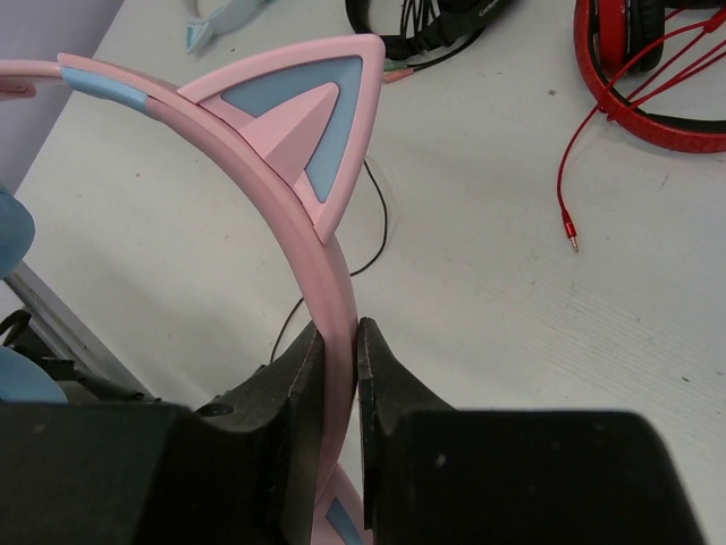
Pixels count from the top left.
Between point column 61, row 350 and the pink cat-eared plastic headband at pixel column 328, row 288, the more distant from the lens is point column 61, row 350.
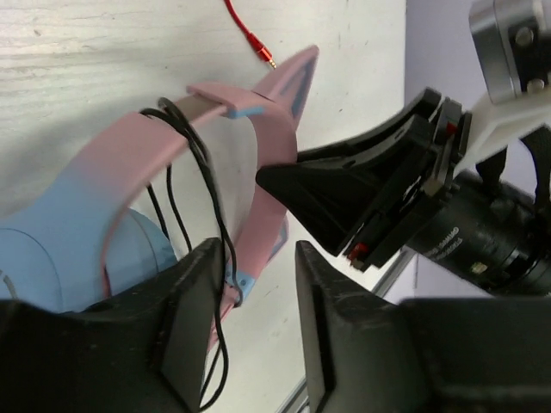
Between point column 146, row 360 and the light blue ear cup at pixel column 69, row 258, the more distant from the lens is the light blue ear cup at pixel column 69, row 258.
